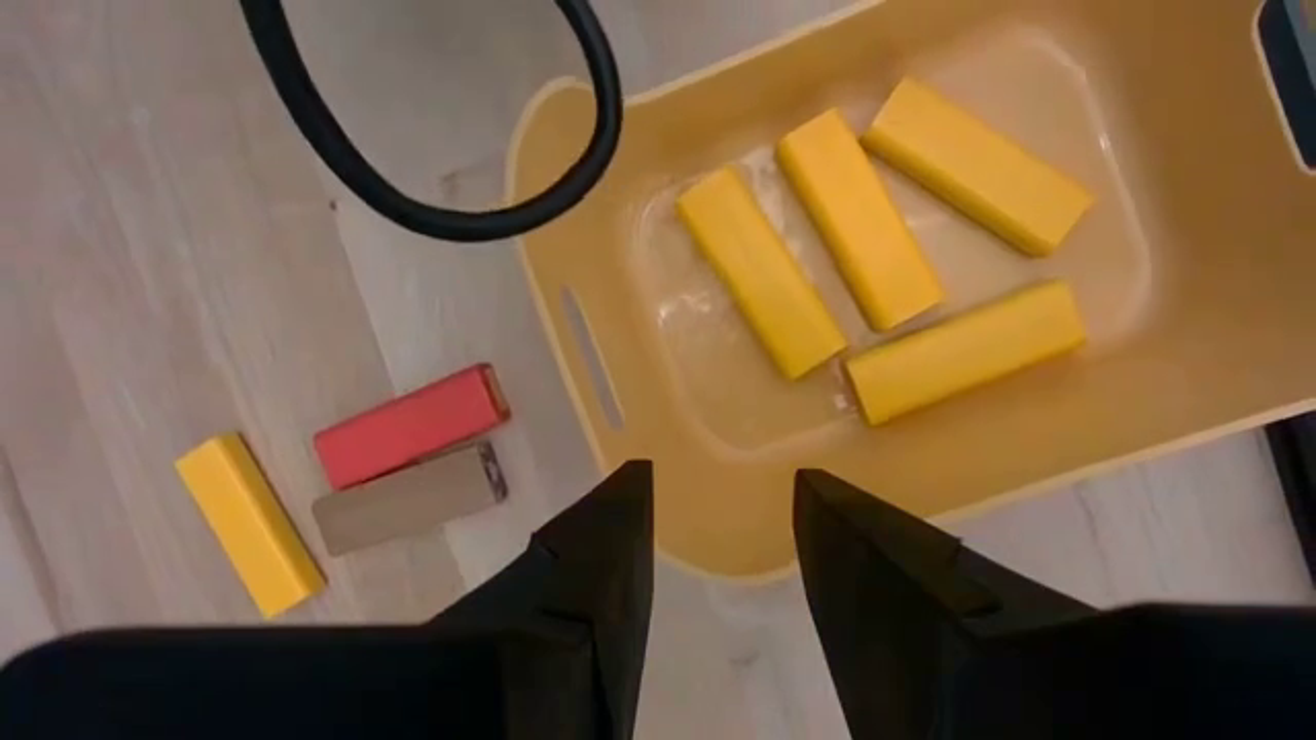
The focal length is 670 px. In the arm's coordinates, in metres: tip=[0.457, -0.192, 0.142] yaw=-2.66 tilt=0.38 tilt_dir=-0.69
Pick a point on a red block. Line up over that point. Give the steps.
Red block: at (455, 410)
Spot straight below the gripper: (747, 419)
Offset right in the image ≈ -0.109 m
Offset up in the image ≈ 0.003 m
Image right, in the arm's axes = (cos(yaw), sin(yaw)) = (cos(-2.66), sin(-2.66)) = (-0.886, -0.463)
Image up, in the arm's axes = (-sin(yaw), cos(yaw)) = (0.463, -0.886)
Move = offset right × image right + offset up × image up = -0.109 × (-0.886, -0.463) + 0.003 × (0.463, -0.886) = (0.098, 0.048) m
Goal = tip + move = (0.457, -0.192) + (0.098, 0.048) = (0.555, -0.144) m
Distance to move = √(0.098² + 0.048²) = 0.109 m
Already lined up (within 0.02 m)? 0.109 ≥ 0.02, so no
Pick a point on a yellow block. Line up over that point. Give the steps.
Yellow block: at (227, 484)
Spot straight below the gripper: (747, 419)
Offset right in the image ≈ -0.208 m
Offset up in the image ≈ -0.028 m
Image right, in the arm's axes = (cos(yaw), sin(yaw)) = (cos(-2.66), sin(-2.66)) = (-0.886, -0.463)
Image up, in the arm's axes = (-sin(yaw), cos(yaw)) = (0.463, -0.886)
Move = offset right × image right + offset up × image up = -0.208 × (-0.886, -0.463) + (-0.028) × (0.463, -0.886) = (0.171, 0.121) m
Goal = tip + move = (0.457, -0.192) + (0.171, 0.121) = (0.628, -0.071) m
Distance to move = √(0.171² + 0.121²) = 0.209 m
Already lined up (within 0.02 m)? 0.209 ≥ 0.02, so no
